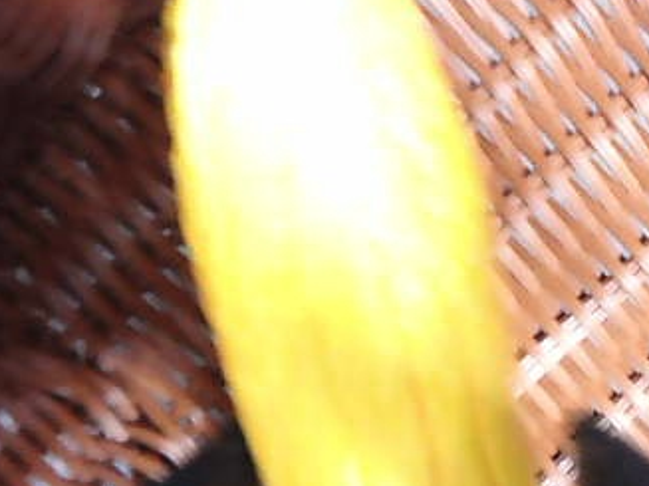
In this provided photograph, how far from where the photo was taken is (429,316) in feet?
0.412

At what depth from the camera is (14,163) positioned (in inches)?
7.50

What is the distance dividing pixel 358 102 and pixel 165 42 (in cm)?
8.1

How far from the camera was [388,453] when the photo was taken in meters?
0.125

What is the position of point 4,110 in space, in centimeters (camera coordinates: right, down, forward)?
(-6.3, -2.6, 18.7)

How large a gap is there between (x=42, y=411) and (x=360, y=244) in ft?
0.310

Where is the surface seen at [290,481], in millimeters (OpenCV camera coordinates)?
(-5, 34, 128)

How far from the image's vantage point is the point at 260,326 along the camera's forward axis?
0.127 metres

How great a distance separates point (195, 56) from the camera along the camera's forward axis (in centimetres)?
12.7

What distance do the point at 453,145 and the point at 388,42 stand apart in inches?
0.69

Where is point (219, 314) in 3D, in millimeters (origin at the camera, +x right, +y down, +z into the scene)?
(-15, 10, 130)

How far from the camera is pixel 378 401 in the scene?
0.125m

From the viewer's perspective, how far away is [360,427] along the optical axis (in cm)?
12.6

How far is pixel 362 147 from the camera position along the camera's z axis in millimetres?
125

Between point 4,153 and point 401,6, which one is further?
point 4,153

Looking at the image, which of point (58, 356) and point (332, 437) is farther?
point (58, 356)

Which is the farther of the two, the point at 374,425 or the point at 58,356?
the point at 58,356

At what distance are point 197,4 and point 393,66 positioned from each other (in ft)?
0.092

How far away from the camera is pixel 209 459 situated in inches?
5.29
